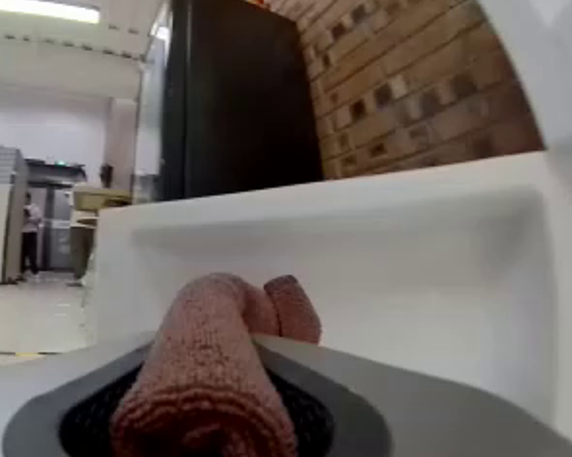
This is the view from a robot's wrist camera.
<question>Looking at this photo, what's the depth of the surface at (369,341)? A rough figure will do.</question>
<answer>~179 mm</answer>
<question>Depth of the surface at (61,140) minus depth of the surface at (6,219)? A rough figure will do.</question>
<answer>~693 mm</answer>
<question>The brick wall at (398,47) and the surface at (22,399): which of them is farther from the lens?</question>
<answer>the brick wall at (398,47)</answer>
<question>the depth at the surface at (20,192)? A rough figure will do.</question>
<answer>~2668 mm</answer>
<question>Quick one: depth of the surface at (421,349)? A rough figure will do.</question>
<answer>~173 mm</answer>
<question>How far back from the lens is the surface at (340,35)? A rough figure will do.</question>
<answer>~689 mm</answer>
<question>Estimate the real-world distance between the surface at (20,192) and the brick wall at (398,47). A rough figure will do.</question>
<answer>~4101 mm</answer>
